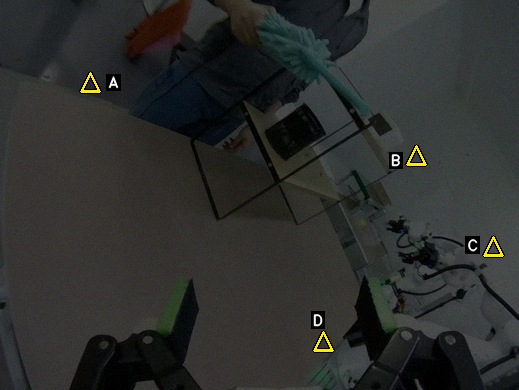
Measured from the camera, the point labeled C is 280 cm away.
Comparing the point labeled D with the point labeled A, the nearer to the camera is the point labeled D.
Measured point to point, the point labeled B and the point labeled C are 157 cm apart.
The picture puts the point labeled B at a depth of 348 cm.
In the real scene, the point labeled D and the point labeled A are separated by 171 cm, point to point.
